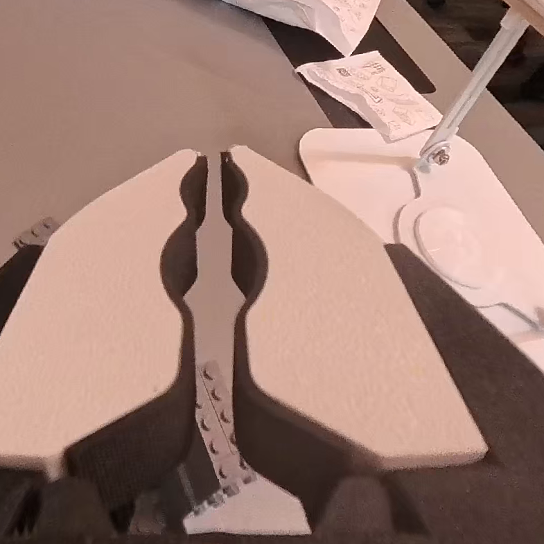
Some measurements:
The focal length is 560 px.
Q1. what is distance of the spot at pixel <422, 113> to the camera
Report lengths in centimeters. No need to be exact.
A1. 46

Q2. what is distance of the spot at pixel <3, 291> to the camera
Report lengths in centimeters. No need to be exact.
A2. 8

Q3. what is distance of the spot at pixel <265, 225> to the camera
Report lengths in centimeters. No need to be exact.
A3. 10

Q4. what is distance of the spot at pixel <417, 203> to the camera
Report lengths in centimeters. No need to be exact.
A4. 40

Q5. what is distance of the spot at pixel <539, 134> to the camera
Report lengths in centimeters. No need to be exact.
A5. 189

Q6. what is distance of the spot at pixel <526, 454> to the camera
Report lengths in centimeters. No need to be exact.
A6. 7

